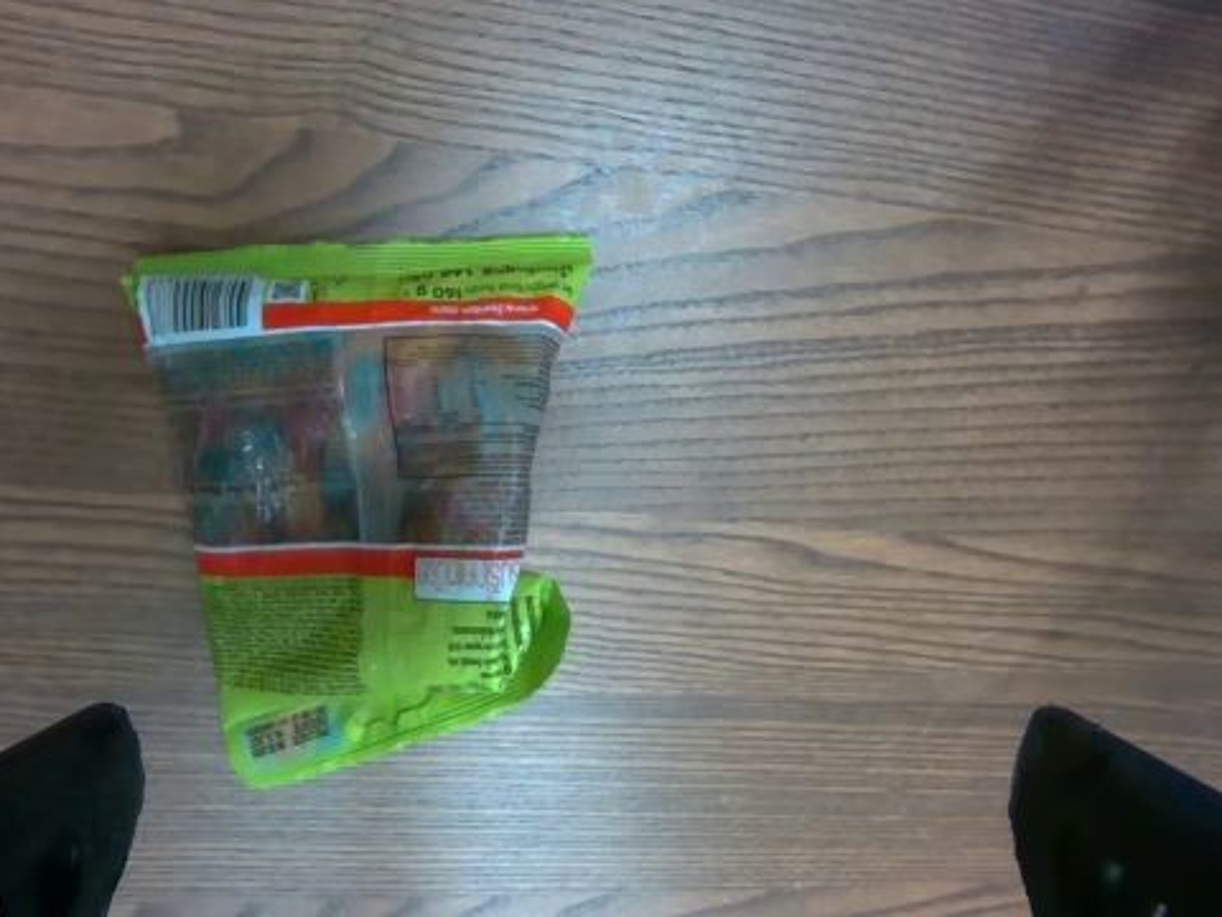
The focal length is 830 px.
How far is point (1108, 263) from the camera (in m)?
0.314
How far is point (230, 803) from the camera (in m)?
0.308
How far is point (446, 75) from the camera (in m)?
0.263
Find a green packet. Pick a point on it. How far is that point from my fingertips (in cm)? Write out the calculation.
Where the fingertips would meet: pixel (554, 753), depth ≈ 9.5 cm
Green packet: pixel (352, 357), depth ≈ 24.5 cm
Forward = object depth - fingertip depth = 24.5 - 9.5 = 15.0 cm
Right of the fingertips ≈ -6.1 cm
Down from the fingertips ≈ -6.4 cm
Distance = √(forward² + right² + down²) = √(15.0² + (-6.1)² + (-6.4)²) = 17.4 cm
